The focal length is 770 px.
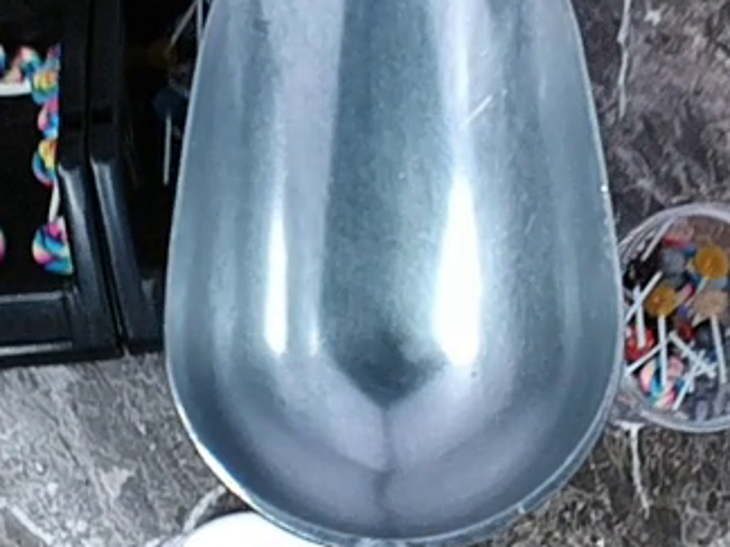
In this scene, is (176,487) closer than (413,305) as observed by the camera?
No

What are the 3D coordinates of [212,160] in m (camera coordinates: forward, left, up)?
(0.105, 0.021, 0.015)

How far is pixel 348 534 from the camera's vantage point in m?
0.083

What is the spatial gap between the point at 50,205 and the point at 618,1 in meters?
0.296

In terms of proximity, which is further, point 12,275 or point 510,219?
point 12,275

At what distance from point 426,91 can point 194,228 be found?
0.041 meters

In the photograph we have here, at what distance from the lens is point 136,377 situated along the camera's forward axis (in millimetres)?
333

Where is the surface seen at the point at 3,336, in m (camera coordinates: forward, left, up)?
(0.233, 0.117, -0.023)

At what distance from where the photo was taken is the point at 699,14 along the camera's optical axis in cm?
37.7

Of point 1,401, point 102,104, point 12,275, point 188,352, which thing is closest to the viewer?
point 188,352

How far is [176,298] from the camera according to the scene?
94 millimetres

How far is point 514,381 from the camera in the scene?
0.332ft

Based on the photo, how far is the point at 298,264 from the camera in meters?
0.108

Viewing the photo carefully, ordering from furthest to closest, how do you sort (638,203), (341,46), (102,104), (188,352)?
(638,203)
(102,104)
(341,46)
(188,352)

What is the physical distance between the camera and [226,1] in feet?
0.369

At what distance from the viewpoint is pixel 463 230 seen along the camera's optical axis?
0.110 m

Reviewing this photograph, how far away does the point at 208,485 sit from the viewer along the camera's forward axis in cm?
33.1

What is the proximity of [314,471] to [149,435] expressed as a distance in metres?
0.259

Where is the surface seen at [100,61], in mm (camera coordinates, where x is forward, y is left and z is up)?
(234, 87, 67)

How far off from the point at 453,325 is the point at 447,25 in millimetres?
47

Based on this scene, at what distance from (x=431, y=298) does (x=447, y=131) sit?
0.084 ft

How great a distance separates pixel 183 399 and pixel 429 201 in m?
0.046
